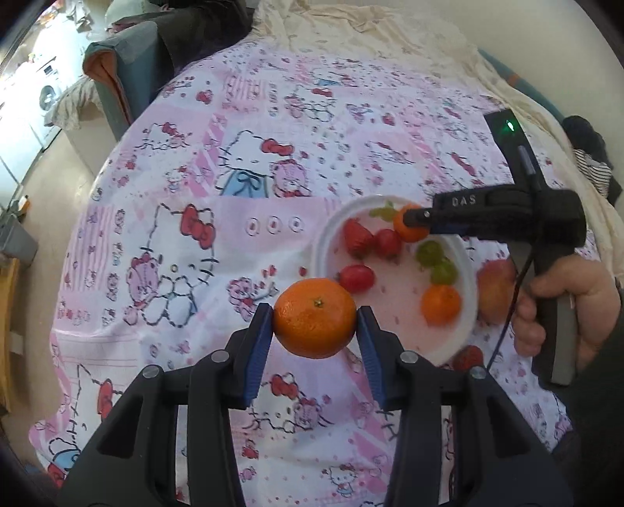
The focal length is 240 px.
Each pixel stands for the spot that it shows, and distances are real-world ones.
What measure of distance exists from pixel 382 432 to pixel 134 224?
12.51 inches

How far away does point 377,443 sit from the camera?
0.505ft

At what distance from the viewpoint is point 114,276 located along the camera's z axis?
0.594 feet

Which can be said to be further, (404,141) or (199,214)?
(404,141)

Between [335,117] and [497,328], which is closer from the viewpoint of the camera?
[497,328]

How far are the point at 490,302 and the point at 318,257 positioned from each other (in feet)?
0.675

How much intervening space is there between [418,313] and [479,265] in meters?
0.125

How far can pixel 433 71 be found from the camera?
700 mm

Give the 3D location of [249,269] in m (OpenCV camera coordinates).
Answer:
(-0.063, 0.019, 0.230)

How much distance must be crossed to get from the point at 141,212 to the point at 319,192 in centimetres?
20.2

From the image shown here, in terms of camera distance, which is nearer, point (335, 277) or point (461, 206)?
point (461, 206)

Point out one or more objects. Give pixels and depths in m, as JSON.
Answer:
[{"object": "white plate", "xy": [324, 250], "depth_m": 0.233}, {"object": "red apple", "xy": [495, 287], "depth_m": 0.212}, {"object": "pink Hello Kitty cloth", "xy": [218, 218], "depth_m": 0.228}, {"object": "mandarin", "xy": [314, 317], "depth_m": 0.103}, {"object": "strawberry", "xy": [468, 357], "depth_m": 0.190}]

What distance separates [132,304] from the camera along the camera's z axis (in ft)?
0.582

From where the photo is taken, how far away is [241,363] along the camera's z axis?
0.248 ft

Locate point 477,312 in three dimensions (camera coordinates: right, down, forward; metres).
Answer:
(0.202, 0.077, 0.239)

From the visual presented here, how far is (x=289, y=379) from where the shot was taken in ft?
0.570

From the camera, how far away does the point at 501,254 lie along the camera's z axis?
0.277 m

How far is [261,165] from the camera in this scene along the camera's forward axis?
0.266 m
